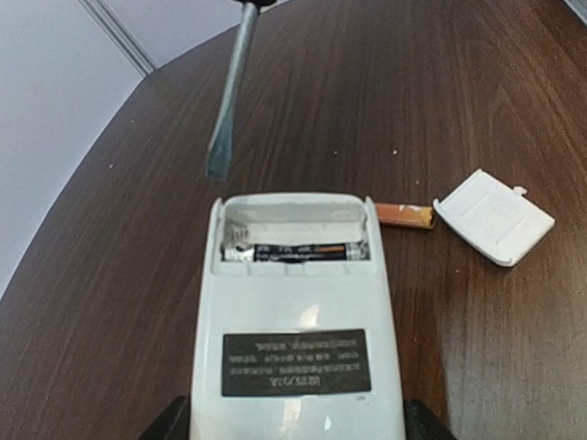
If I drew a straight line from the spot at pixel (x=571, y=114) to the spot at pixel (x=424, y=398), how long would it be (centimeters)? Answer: 16.6 cm
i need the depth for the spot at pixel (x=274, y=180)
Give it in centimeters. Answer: 25.8 cm
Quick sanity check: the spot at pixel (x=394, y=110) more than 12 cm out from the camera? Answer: yes
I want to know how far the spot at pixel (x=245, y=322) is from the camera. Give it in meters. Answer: 0.098 m
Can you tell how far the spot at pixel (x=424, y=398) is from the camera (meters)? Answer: 0.128 m
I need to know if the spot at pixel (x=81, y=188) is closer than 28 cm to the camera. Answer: no
